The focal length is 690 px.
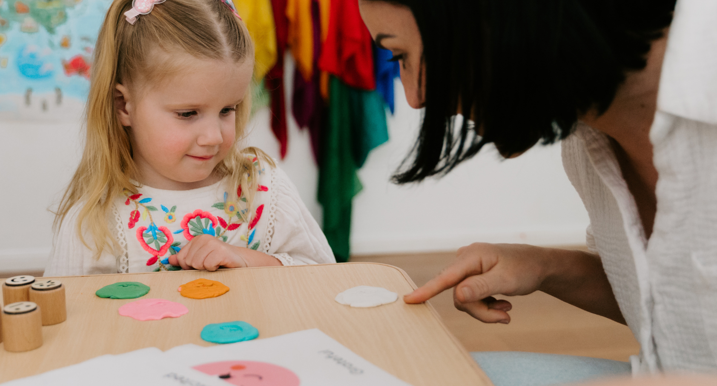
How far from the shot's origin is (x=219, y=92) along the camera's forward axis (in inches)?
49.1

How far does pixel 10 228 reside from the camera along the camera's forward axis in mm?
2753

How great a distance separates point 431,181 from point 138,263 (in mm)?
1881

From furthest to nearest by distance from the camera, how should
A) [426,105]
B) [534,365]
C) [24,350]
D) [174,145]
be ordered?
[174,145] > [534,365] > [426,105] > [24,350]

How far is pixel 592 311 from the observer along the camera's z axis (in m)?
1.04

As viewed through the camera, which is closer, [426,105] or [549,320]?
[426,105]

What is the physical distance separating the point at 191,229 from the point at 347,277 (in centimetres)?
51

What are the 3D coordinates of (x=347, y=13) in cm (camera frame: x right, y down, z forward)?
(-5, -72, 275)

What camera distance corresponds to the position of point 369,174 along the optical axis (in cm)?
302

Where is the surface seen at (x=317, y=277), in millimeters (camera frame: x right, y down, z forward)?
(-54, 108, 893)

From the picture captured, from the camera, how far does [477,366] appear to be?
623mm

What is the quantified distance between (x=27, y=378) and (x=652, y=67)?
2.33 ft

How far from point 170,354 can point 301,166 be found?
91.7 inches

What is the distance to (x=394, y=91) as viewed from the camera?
117 inches

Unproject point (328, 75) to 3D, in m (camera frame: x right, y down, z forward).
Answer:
(-0.12, -0.48, 2.83)

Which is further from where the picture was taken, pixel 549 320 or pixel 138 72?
pixel 549 320

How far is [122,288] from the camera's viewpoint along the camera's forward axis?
2.74 feet

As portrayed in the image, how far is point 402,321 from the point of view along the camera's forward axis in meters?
0.74

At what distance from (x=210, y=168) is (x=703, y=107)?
88 cm

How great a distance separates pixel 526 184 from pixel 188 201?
2164 millimetres

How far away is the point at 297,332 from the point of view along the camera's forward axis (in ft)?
2.30

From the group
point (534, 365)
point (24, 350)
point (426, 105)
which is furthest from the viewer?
point (534, 365)

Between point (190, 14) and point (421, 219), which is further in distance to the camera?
point (421, 219)
